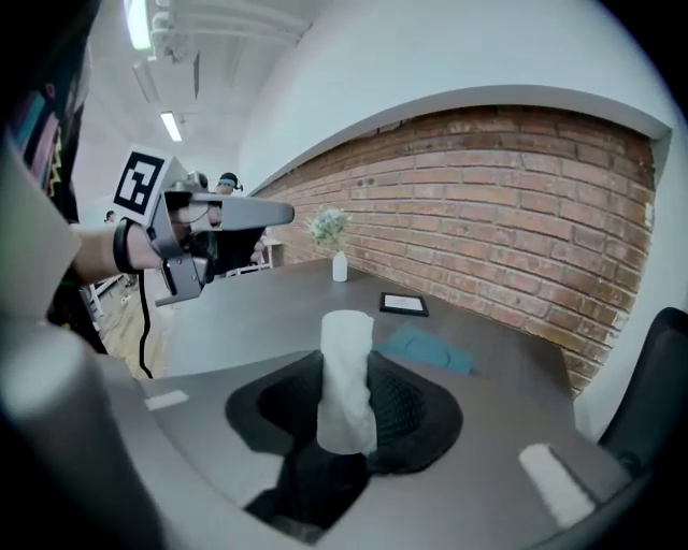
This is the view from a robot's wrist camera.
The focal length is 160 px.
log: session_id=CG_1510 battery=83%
Taking depth into account, what's the distance between the point at (428, 349) and the surface at (255, 142), in centimeters? Answer: 272.8
How far does the camera sit from the surface at (368, 304), in centimeters? Answer: 53.0
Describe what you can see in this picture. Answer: A fisheye view shows a dark grey table beside a red brick wall, with a white vase of flowers, a small black frame and a flat teal item on it. Black gripper fingers are around a crumpled white roll-shaped object in the foreground. On the left, a hand wears a metal device with a black-and-white square marker, and another person is in the background.
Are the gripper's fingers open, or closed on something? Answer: The gripper is closed around a white object.
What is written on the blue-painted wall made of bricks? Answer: The bricks are reddish-brown, not blue, with no visible writing.
The point at (428, 349) is less than 50 cm from camera, true? Write 1 for yes and 0 for no. Answer: 1
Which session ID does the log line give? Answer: The session ID is CG_1510.
Relative to the surface at (284, 159), how far back does the surface at (261, 176) sit, in centimeters? Answer: 50.1
